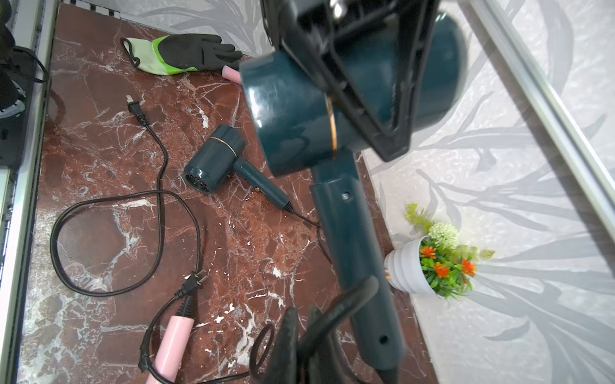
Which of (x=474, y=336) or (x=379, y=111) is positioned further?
(x=474, y=336)

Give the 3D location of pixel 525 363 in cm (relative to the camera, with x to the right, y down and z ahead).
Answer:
(44.7, 31.5, 42.8)

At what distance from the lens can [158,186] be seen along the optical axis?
37.3 centimetres

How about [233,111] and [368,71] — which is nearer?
[368,71]

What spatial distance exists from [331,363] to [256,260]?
1.234ft

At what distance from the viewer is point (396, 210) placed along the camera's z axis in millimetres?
647

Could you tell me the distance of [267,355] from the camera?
1.167 feet

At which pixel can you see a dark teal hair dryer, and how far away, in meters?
(292, 109), 0.107 meters

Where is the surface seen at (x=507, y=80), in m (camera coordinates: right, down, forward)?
(0.415, -0.211, 0.432)

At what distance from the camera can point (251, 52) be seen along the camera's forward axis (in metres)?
0.682

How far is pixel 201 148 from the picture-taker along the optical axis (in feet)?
1.275

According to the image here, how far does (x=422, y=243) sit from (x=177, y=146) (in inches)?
22.48

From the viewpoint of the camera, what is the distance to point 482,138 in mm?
470

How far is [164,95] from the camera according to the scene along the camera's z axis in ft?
1.454

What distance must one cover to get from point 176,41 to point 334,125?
0.552 m

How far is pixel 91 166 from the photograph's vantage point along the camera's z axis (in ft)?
1.129

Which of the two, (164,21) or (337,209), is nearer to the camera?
(337,209)

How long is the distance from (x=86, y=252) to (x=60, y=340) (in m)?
0.100
